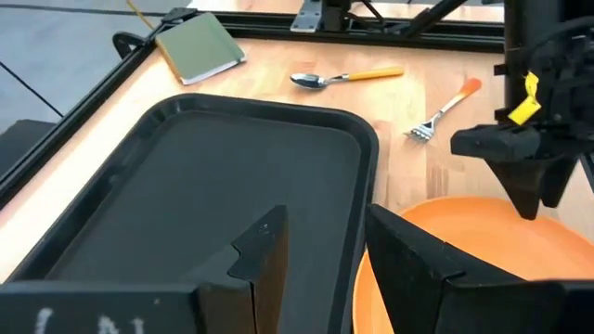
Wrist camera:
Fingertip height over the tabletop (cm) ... 21
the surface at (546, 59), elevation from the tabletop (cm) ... 16
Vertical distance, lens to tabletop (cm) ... 31
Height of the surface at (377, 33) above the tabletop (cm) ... 2
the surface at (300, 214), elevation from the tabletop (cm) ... 0
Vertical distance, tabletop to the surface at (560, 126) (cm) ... 13
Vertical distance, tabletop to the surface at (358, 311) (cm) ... 2
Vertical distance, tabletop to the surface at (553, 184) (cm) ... 6
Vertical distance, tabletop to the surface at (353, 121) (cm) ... 2
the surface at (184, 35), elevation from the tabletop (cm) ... 2
